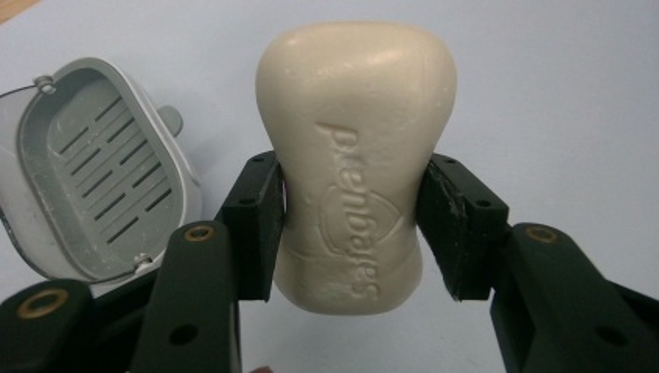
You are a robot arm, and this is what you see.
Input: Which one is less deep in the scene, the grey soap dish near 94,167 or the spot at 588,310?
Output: the spot at 588,310
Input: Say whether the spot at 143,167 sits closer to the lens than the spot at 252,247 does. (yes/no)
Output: no
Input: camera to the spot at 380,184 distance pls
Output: approx. 9.3 cm
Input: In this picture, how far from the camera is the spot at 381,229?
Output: approx. 9.8 cm
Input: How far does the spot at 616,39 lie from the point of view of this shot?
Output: approx. 25.2 cm
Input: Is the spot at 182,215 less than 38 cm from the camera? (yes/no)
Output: yes
